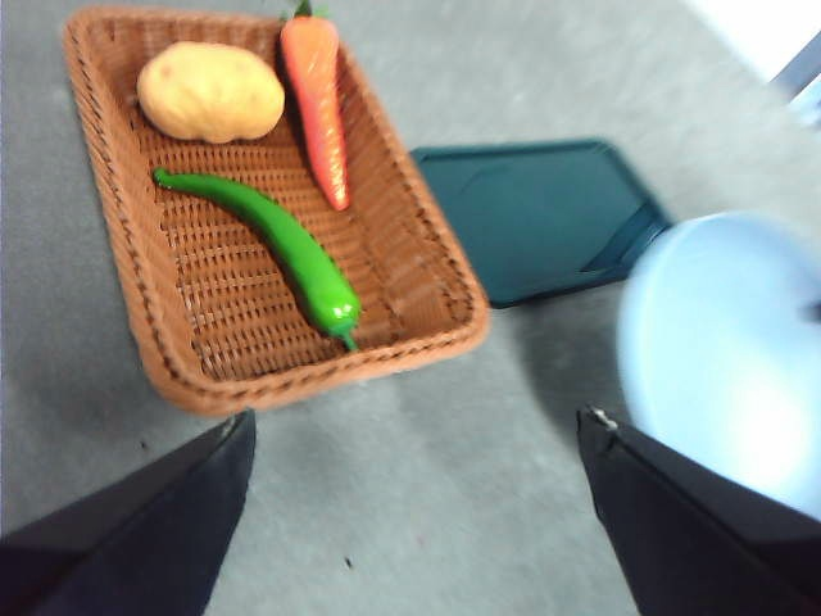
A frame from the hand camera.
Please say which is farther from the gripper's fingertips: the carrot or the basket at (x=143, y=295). the carrot
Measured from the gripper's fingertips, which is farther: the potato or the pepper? the potato
